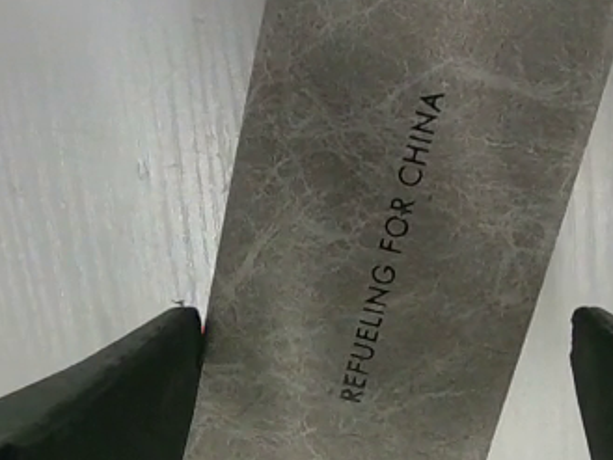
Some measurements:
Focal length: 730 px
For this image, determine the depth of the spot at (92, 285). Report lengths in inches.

7.5 inches.

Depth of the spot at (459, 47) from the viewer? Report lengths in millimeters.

Looks like 132 millimeters.

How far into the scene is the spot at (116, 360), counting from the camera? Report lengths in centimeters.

About 11.5 centimeters from the camera.

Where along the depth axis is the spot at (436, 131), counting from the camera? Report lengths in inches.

5.4 inches from the camera.

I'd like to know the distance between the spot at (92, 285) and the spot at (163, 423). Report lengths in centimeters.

Around 7.4 centimeters.

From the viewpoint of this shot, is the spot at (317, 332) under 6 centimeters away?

no

